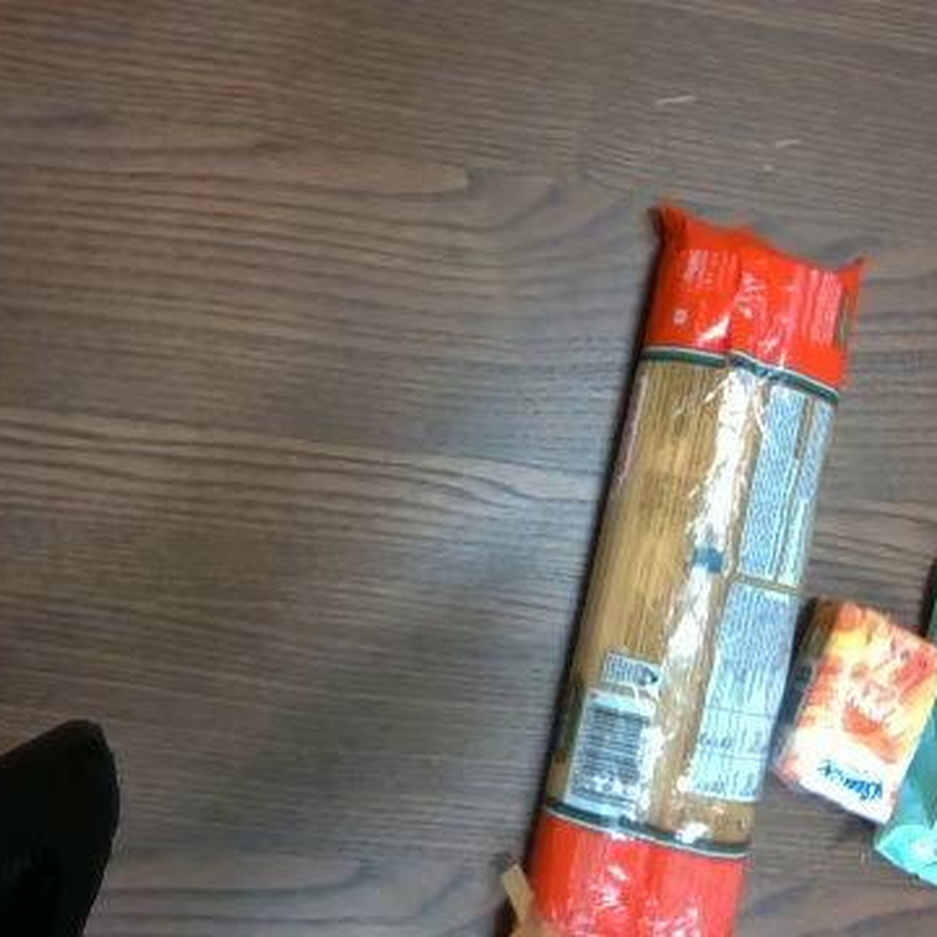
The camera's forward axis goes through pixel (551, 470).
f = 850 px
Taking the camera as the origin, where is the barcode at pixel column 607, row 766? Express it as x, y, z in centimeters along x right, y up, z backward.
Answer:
[2.1, -11.0, -31.6]
